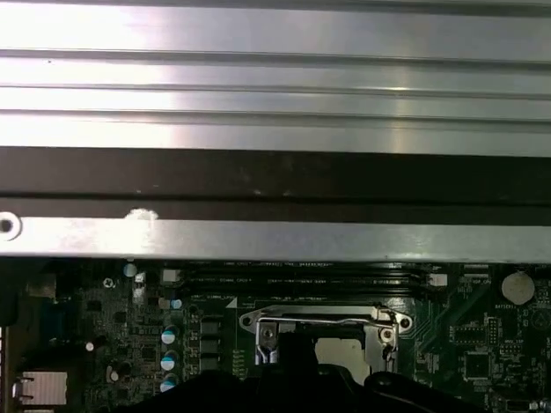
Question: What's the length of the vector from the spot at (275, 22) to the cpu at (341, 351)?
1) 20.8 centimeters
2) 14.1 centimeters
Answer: 1

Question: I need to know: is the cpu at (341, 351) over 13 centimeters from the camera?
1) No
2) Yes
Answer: 2

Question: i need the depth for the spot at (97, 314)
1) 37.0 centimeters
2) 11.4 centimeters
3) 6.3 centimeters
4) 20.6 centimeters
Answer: 4

